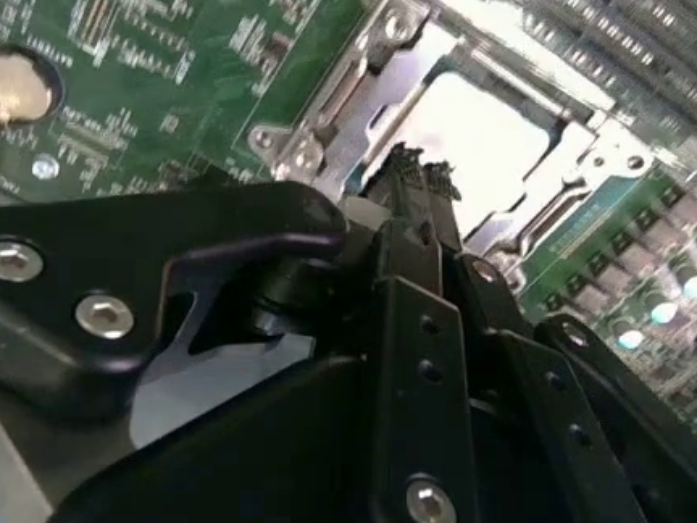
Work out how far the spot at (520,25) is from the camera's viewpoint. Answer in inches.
about 6.3 inches

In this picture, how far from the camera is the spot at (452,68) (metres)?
about 0.166 metres

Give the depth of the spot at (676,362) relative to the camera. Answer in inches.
about 9.1 inches

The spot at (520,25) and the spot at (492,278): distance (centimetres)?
about 7.5 centimetres

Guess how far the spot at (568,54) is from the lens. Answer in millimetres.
about 165 millimetres

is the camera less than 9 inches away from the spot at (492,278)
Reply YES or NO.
YES

